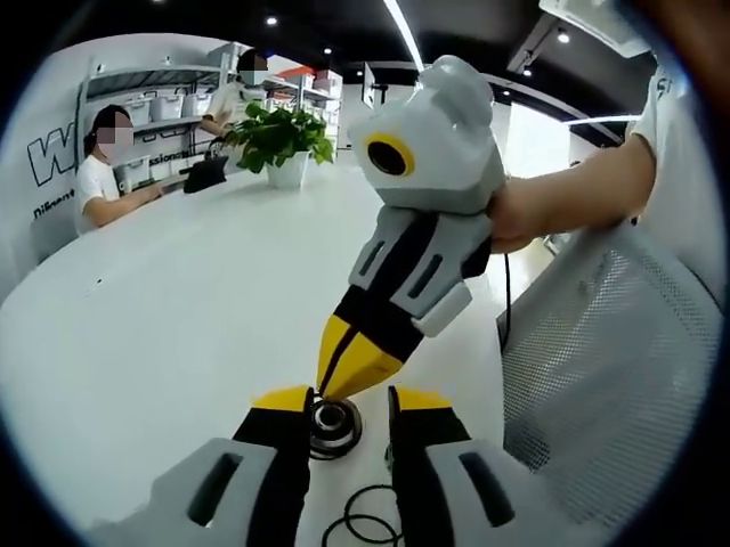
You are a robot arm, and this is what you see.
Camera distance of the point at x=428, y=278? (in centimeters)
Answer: Somewhere near 12.1 cm.
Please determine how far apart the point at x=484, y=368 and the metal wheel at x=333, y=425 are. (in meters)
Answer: Approximately 0.151 m.
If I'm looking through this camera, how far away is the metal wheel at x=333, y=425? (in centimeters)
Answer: About 13.1 cm.
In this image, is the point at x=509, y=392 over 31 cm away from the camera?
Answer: No.
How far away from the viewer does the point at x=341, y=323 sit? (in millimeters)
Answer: Estimated at 139 mm.
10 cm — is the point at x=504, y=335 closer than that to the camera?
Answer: No.
